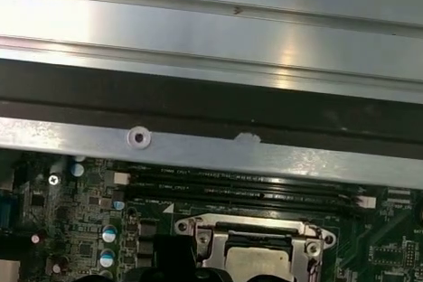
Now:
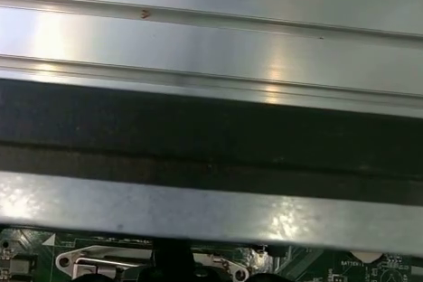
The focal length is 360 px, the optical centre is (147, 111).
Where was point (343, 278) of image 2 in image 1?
[414, 244]
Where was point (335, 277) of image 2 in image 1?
[408, 242]
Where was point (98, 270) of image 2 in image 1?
[213, 234]
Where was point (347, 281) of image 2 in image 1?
[418, 246]
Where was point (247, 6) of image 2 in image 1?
[330, 5]
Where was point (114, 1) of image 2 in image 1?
out of view
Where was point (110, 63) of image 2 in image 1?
[208, 55]
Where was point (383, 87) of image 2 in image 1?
out of view
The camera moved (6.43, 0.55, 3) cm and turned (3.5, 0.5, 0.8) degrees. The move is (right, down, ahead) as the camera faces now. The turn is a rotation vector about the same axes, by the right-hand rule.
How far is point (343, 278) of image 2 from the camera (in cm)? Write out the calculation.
Same point in image 1: (414, 244)
Lens distortion: small
With the camera's turn undone = (414, 244) rotated by (-3.5, -0.5, -0.8) degrees = (418, 265)
Parallax in x = 418 - 343 = 75 px
Pixels from centre = 418 - 147 = 271 px
Depth = (focal length · move right - pixels from centre · move ahead) / parallax = (360 · 6.43 - 271 · 3) / 75 = (2314.8 - 813) / 75 = 1501.8 / 75 = 20.0 cm
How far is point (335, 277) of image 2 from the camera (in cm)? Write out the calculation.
Same point in image 1: (408, 242)
Lens distortion: small
With the camera's turn undone = (408, 242) rotated by (-3.5, -0.5, -0.8) degrees = (411, 263)
Parallax in x = 411 - 335 = 76 px
Pixels from centre = 411 - 147 = 264 px
Depth = (focal length · move right - pixels from centre · move ahead) / parallax = (360 · 6.43 - 264 · 3) / 76 = (2314.8 - 792) / 76 = 1522.8 / 76 = 20.0 cm
